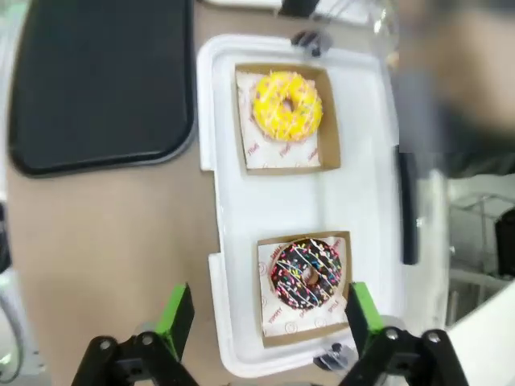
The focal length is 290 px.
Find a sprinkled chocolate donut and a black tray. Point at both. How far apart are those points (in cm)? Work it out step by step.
Sprinkled chocolate donut: pixel (306, 268), depth ≈ 34.5 cm
Black tray: pixel (105, 84), depth ≈ 31.8 cm
Offset in the image plane ≈ 34.8 cm
Depth offset = 34.5 − 31.8 = 2.7 cm
Distance = √(offset in the image plane² + depth offset²) = √(34.8² + 2.7²) = 34.9 cm
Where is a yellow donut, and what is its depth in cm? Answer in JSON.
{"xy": [283, 124], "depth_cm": 33.7}
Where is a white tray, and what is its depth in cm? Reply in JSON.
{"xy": [355, 197], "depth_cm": 40.6}
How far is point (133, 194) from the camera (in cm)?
32.8
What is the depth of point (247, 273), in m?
0.356
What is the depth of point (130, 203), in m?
0.327
